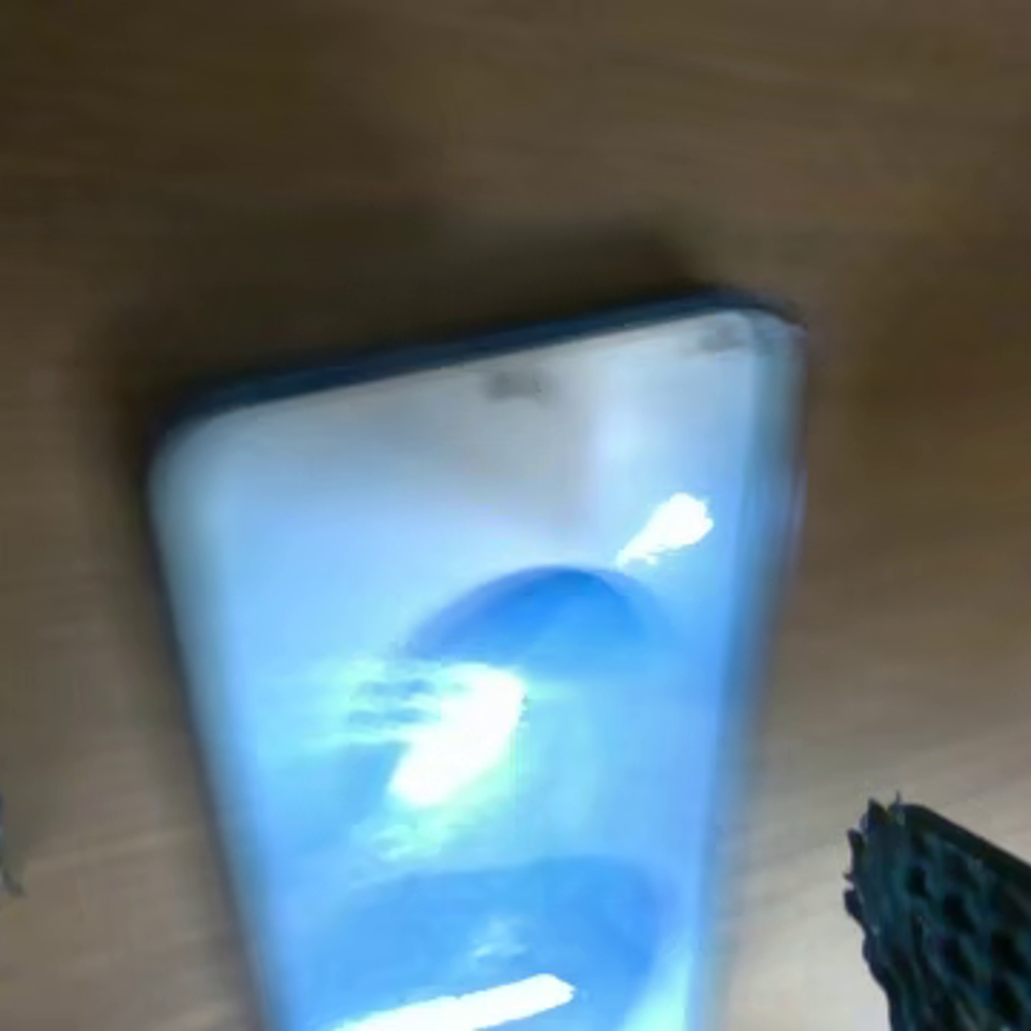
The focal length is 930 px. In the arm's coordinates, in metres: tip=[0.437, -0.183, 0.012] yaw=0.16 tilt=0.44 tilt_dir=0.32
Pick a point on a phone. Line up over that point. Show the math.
Phone: at (476, 519)
Going straight down, the gripper lands at: (347, 712)
Gap right in the picture ≈ 0.017 m
Gap up in the picture ≈ 0.024 m
Picture right, in the arm's axes = (cos(yaw), sin(yaw)) = (cos(0.16), sin(0.16)) = (0.987, 0.159)
Picture up, in the arm's axes = (-sin(yaw), cos(yaw)) = (-0.159, 0.987)
Move = gap right · picture right + gap up · picture up = 0.017 · (0.987, 0.159) + 0.024 · (-0.159, 0.987) = (0.013, 0.026) m
Target = tip + move = (0.437, -0.183) + (0.013, 0.026) = (0.450, -0.157) m
Length of the move = √(0.013² + 0.026²) = 0.029 m
Lined up to begin with (within 0.02 m)? 0.029 ≥ 0.02, so no
